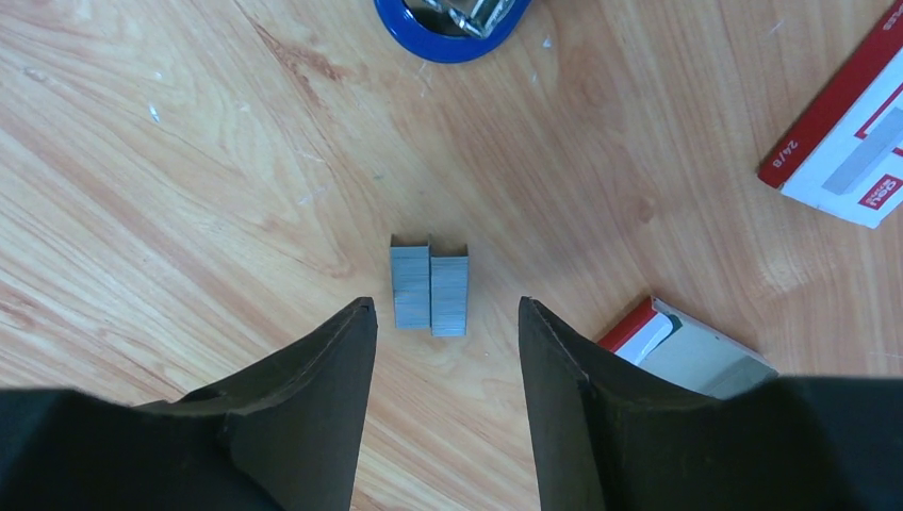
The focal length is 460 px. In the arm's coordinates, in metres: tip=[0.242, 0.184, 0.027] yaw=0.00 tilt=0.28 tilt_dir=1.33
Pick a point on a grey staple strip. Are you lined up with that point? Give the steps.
Grey staple strip: pixel (409, 258)
Spot straight below the gripper: (427, 293)
Offset right in the picture ≈ -0.005 m
Offset up in the picture ≈ 0.014 m
Picture right, in the arm's axes = (cos(yaw), sin(yaw)) = (cos(0.00), sin(0.00)) = (1.000, 0.000)
Picture up, in the arm's axes = (-sin(yaw), cos(yaw)) = (0.000, 1.000)
Move = offset right × picture right + offset up × picture up = -0.005 × (1.000, 0.000) + 0.014 × (0.000, 1.000) = (-0.005, 0.014) m
New position = tip + move = (0.242, 0.184) + (-0.005, 0.014) = (0.237, 0.198) m
Distance to move = √((-0.005)² + 0.014²) = 0.015 m
Lined up (within 0.02 m)? 0.015 < 0.02, so yes
